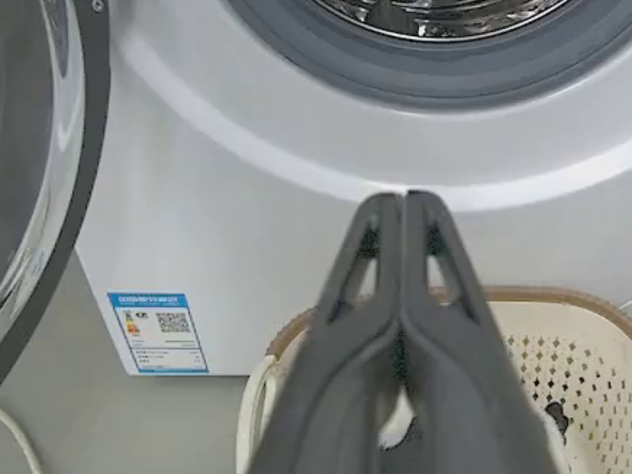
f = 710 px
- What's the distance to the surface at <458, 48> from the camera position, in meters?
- 0.50 meters or so.
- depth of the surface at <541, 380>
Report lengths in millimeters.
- The surface at <541, 380> sits about 598 millimeters away.
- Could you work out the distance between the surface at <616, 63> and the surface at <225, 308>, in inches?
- About 15 inches.
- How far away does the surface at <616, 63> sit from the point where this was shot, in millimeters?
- 455 millimeters or so.
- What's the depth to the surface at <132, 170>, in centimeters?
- Approximately 55 centimeters.
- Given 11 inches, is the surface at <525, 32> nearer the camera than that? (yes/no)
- No
